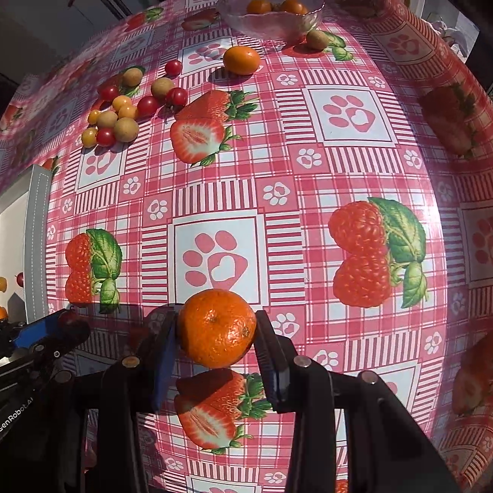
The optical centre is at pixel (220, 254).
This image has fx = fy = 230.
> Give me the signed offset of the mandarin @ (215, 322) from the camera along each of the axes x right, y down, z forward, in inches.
0.0, 1.1, 3.9
